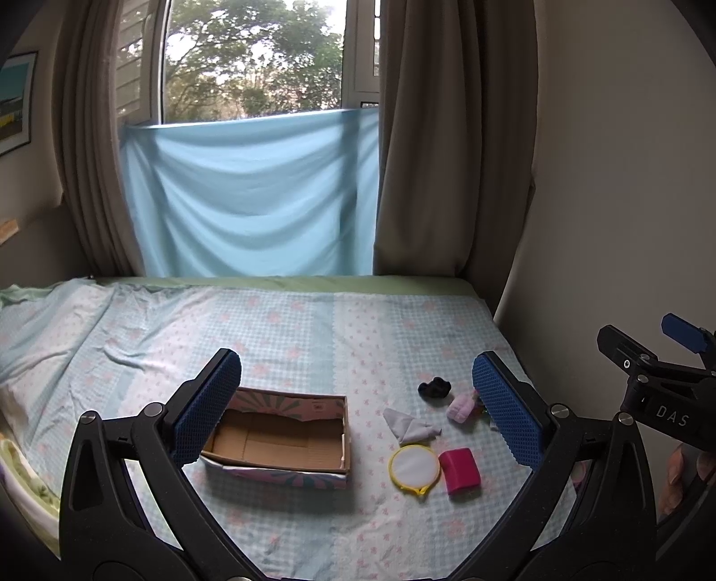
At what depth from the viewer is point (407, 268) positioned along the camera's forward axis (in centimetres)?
107.8

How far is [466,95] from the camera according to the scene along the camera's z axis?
699 millimetres

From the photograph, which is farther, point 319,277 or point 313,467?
point 319,277

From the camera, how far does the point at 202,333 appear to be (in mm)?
763

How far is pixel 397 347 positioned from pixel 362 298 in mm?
235

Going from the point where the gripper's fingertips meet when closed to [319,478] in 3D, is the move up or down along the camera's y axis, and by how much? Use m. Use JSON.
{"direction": "down", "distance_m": 0.338}

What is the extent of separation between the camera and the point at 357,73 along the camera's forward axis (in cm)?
86.5

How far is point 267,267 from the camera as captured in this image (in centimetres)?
127.4

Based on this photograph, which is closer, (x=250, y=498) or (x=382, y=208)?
(x=250, y=498)

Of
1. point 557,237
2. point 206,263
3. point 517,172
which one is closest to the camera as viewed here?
point 557,237

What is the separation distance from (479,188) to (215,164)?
3.483 ft

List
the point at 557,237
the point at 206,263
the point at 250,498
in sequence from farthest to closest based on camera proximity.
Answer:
1. the point at 206,263
2. the point at 557,237
3. the point at 250,498

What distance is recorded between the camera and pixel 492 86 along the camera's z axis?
0.689 metres

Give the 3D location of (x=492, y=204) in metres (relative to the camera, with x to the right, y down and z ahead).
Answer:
(0.492, -0.253, 0.910)

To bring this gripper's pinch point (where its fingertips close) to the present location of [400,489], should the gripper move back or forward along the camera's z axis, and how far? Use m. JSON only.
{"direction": "forward", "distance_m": 0.289}

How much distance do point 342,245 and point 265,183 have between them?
440 mm

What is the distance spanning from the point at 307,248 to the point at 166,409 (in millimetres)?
1196

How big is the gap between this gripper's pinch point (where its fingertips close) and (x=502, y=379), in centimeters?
6.9

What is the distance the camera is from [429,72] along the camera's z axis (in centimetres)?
68.0

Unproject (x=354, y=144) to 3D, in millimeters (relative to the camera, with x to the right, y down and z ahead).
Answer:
(-15, -513, 1014)

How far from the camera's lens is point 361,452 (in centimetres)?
50.0

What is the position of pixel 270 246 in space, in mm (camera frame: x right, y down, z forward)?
(-402, -122, 1217)

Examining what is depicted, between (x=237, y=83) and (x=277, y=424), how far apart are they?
1204mm

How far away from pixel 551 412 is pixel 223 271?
4.645 ft

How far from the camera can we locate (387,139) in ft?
2.760

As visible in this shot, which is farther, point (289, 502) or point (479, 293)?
point (479, 293)

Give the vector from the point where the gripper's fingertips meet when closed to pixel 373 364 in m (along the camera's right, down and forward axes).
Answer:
(0.041, 0.210, 0.579)
